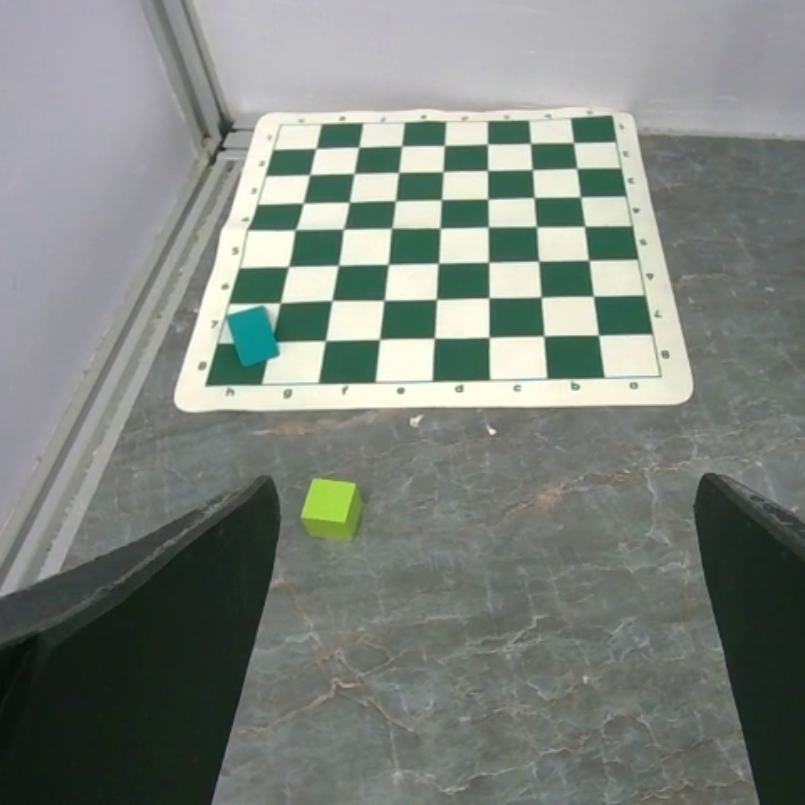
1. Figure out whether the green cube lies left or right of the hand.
left
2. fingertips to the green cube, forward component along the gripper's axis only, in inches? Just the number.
5.3
